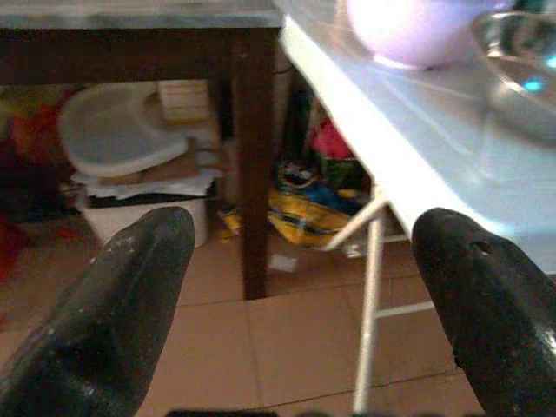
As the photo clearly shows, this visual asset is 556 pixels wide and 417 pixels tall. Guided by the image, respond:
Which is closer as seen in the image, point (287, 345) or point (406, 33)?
point (406, 33)

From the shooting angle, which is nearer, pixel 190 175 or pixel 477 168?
pixel 477 168

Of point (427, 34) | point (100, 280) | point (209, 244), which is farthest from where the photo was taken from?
point (209, 244)

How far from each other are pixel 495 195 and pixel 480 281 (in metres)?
0.137

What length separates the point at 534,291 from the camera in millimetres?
63

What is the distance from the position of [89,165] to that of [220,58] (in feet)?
1.692

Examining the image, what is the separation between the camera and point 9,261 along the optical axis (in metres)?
0.817

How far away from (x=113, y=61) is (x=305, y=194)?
0.549 meters

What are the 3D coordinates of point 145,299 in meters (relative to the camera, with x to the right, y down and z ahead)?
(-0.027, 0.018, 0.068)

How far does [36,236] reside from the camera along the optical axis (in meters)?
0.977

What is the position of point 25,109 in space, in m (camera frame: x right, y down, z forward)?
(-0.662, -0.256, 0.897)

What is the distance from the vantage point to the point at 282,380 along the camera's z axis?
769mm

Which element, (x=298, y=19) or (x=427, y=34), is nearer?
(x=427, y=34)

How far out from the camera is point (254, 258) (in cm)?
79.9

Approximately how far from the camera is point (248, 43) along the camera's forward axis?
0.484 m

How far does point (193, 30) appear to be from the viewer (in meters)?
0.458

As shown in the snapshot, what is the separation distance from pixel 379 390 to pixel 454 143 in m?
0.697

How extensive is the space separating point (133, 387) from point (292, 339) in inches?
32.13

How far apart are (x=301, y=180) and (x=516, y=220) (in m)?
0.767

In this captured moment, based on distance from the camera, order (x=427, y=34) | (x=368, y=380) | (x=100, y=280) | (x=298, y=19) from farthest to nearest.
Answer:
1. (x=368, y=380)
2. (x=298, y=19)
3. (x=427, y=34)
4. (x=100, y=280)

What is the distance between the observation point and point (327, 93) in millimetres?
334

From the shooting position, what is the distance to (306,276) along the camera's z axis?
955mm

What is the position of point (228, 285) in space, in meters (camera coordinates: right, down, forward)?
(-0.142, 0.201, 0.918)
